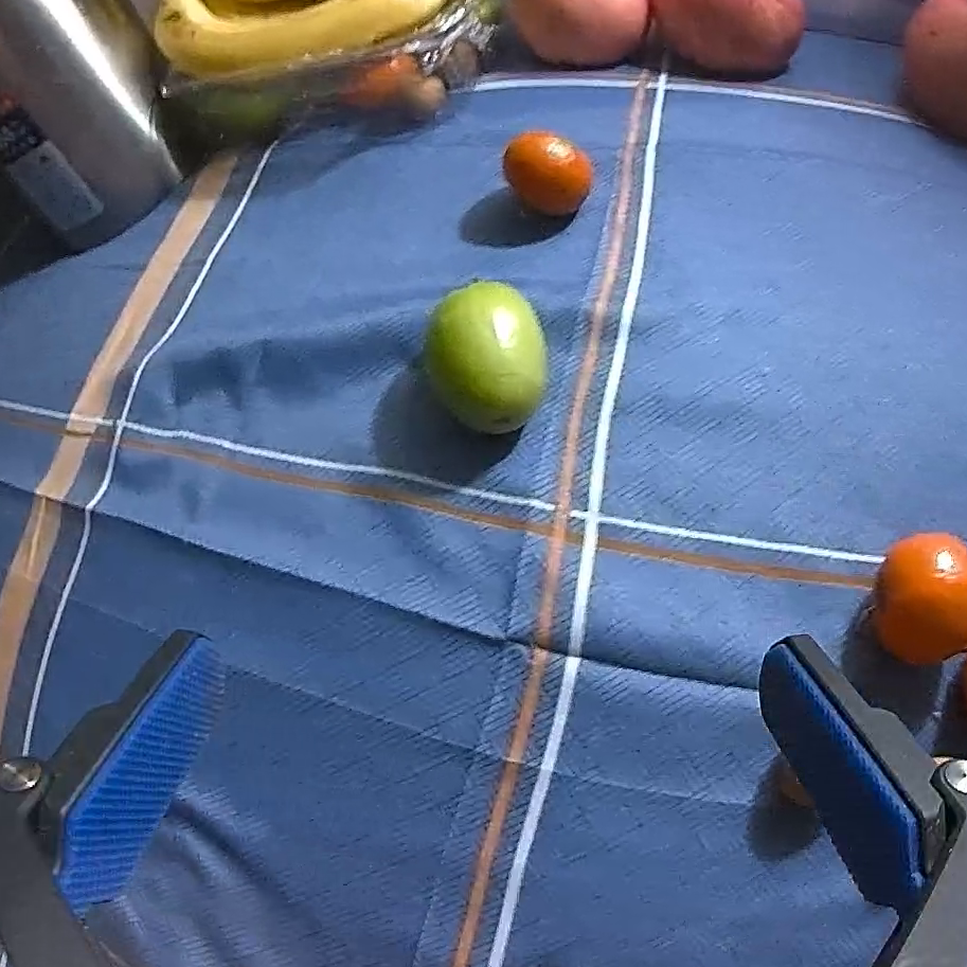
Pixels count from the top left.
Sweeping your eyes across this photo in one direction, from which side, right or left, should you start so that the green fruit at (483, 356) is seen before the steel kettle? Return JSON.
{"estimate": "right"}
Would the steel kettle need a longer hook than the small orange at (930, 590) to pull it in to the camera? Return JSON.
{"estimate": "yes"}
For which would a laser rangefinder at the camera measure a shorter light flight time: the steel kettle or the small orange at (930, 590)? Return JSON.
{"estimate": "the small orange"}
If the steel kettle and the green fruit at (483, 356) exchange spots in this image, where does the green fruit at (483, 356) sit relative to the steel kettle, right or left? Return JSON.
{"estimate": "left"}
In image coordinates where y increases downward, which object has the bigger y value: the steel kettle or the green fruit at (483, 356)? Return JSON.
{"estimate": "the green fruit"}
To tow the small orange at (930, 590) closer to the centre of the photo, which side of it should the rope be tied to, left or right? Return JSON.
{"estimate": "left"}
